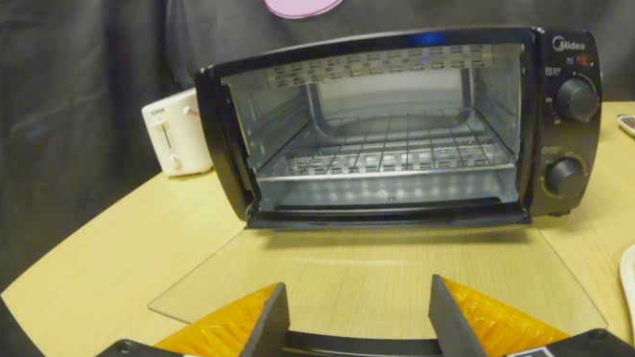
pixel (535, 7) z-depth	46.9 centimetres
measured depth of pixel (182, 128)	53.2 centimetres
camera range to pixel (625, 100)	47.7 centimetres
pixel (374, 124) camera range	46.0 centimetres
